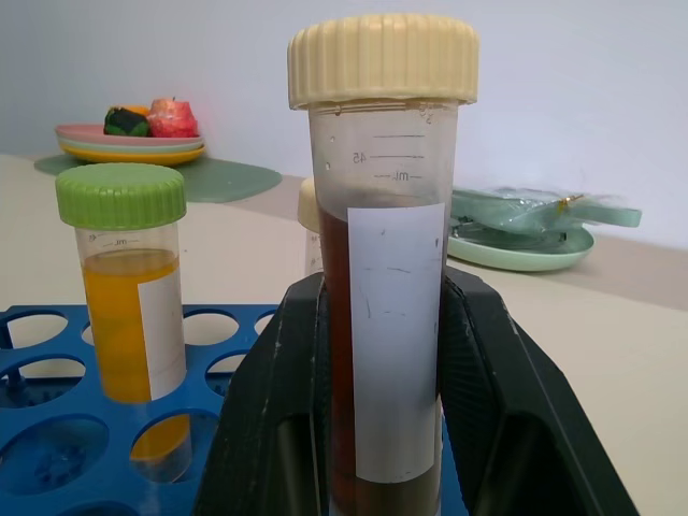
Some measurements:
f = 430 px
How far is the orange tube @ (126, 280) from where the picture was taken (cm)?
11.7 centimetres.

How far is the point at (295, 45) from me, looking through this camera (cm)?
7.1 centimetres.

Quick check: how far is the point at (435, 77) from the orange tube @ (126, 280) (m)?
0.097 metres.

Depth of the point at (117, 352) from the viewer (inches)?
4.9 inches.

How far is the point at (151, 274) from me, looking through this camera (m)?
0.120 metres.

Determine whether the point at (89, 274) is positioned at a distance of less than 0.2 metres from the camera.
Yes.

